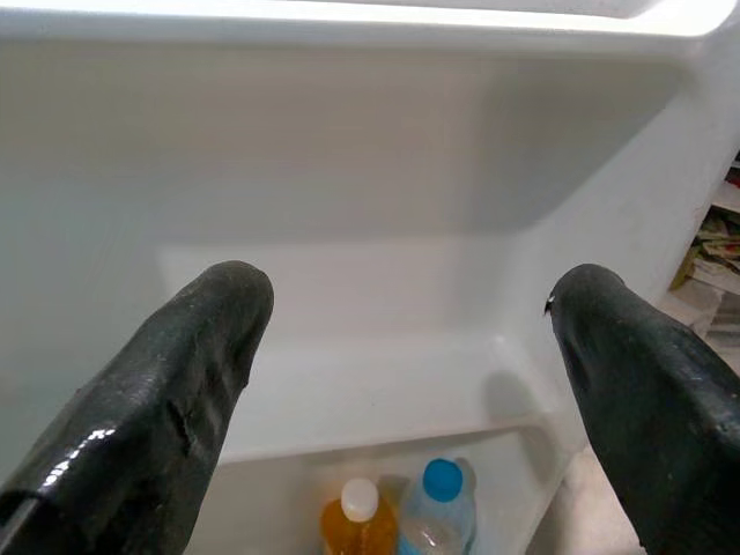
If you stretched a string from the orange bottle located at <357, 522> straight to the blue-capped bottle located at <437, 515>, how long would it be? (Unit: m)
=> 0.065 m
depth of point <423, 192>
(Unit: m)
=> 0.241 m
Which of the orange bottle located at <357, 522> and point <335, 365> is at the front, depth-wise?
=> point <335, 365>
Where along the depth axis is the blue-capped bottle located at <437, 515>, counting from the camera? (Unit: m)
=> 0.371 m
depth check: point <171, 466> vs point <311, 510>, which is farther
=> point <311, 510>
For this image, determine the depth of point <594, 241>. (Unit: m)
=> 0.222 m
I need to know: is point <398, 334> over 0.2 m from the camera? Reply YES or NO.
=> YES
